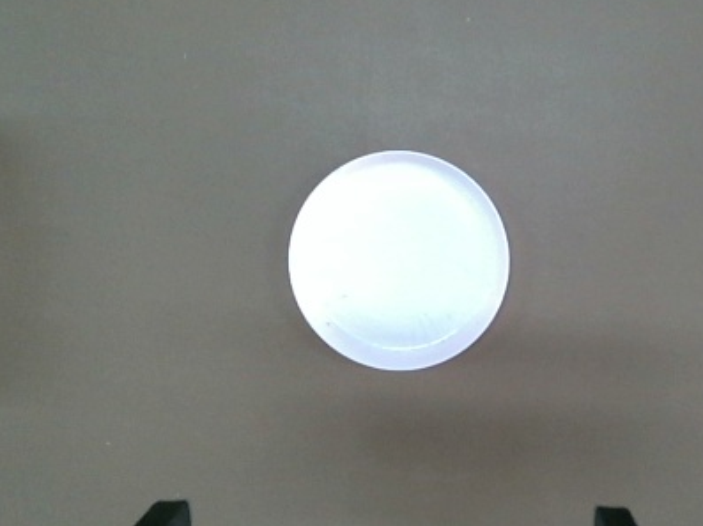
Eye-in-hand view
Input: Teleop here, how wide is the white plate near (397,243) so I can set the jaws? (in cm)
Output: 18.3 cm.
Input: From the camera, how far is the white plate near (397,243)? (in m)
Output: 0.584 m.
